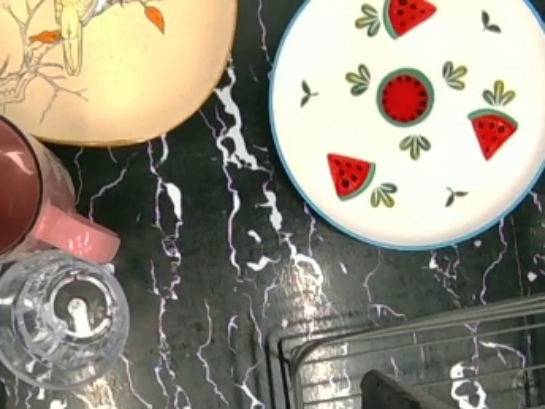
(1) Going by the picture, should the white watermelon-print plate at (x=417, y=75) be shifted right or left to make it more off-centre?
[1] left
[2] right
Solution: 2
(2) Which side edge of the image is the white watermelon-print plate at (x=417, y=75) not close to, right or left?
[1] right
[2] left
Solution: 2
